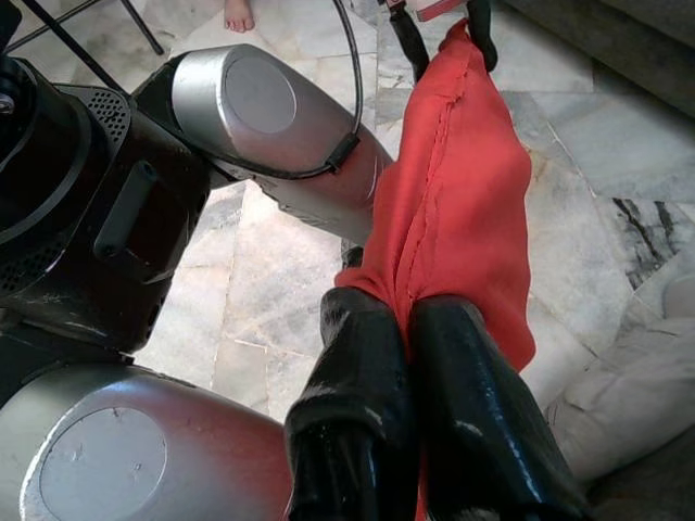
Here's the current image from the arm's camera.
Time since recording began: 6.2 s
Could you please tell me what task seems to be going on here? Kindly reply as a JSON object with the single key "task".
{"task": "holding and handling a piece of cloth with robot grippers"}

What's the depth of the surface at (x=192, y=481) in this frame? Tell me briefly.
The surface at (x=192, y=481) sits about 21.4 cm away.

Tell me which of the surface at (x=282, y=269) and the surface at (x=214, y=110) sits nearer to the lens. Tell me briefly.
Going with the surface at (x=214, y=110).

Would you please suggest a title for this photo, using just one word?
Grasping

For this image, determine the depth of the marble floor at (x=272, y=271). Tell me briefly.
96.7 cm, roughly.

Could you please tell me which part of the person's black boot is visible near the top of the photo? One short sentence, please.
No boot is visible there, as the foot near the top of the photo is bare.

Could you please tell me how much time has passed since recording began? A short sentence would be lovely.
6.2 seconds have passed since recording began.

